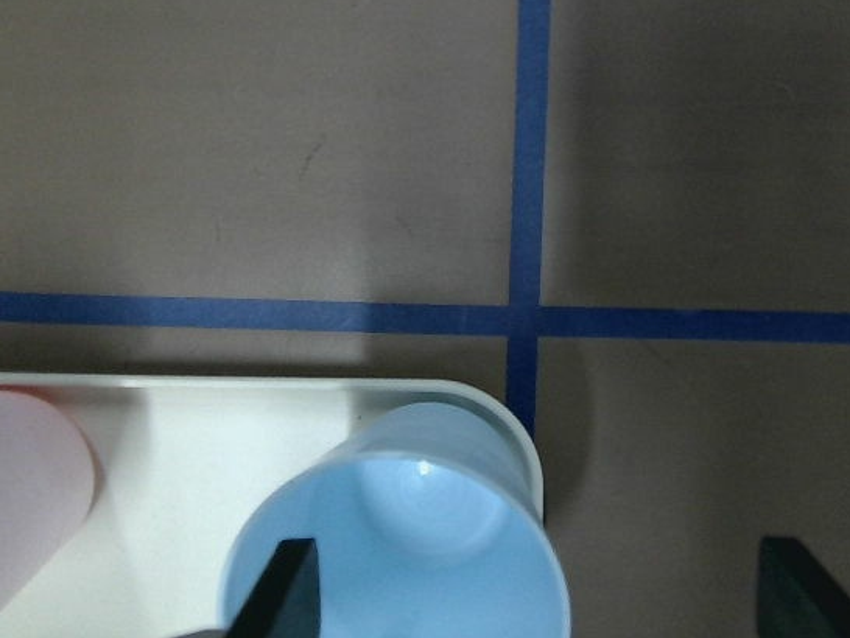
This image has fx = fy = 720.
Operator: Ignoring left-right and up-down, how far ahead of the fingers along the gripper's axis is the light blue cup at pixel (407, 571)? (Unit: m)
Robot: 0.067 meters
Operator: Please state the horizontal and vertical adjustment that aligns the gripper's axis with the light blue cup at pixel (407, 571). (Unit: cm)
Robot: 3.9 centimeters to the left, then 3.9 centimeters down
